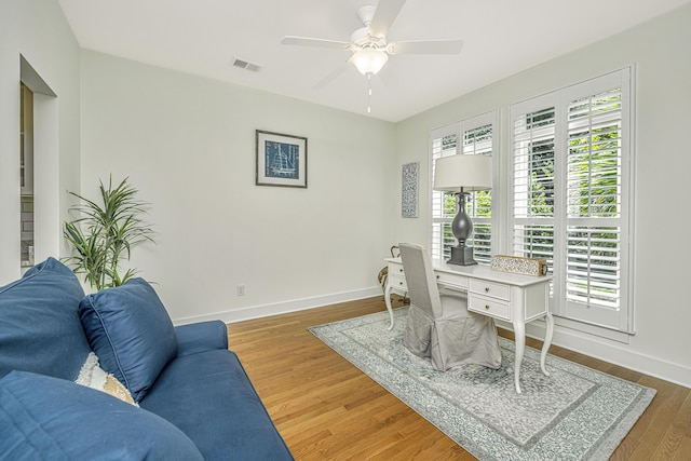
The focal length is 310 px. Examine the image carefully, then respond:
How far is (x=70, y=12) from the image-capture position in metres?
2.17

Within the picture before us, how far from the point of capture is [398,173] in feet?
14.8

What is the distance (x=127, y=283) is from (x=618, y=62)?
365cm

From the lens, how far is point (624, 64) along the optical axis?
7.72ft

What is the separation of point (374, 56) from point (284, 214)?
2.08 m

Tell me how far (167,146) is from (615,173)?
3923 millimetres

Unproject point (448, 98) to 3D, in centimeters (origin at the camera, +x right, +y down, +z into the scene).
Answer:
(123, -157, 364)

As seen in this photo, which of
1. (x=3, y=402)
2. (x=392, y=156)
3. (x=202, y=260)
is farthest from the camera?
(x=392, y=156)

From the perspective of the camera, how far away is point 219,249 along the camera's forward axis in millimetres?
3299

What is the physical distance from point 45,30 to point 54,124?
0.56 meters

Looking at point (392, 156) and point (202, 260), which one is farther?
point (392, 156)

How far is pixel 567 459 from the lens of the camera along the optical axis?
1459 millimetres

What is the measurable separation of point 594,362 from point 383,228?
2771mm

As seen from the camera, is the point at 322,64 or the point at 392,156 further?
the point at 392,156

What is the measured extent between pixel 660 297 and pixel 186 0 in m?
3.91

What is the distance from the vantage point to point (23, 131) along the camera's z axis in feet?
6.98

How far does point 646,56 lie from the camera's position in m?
2.26

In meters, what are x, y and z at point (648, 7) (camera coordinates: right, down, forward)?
(2.07, -1.53, 2.10)

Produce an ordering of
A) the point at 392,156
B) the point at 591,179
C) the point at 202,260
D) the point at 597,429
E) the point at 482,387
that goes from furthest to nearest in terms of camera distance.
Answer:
the point at 392,156 → the point at 202,260 → the point at 591,179 → the point at 482,387 → the point at 597,429

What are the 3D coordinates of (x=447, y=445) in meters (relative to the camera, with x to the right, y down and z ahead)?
(0.52, 1.09, 1.56)

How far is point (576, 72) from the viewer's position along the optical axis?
261 cm

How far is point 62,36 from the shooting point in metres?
2.15

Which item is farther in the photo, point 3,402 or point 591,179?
point 591,179
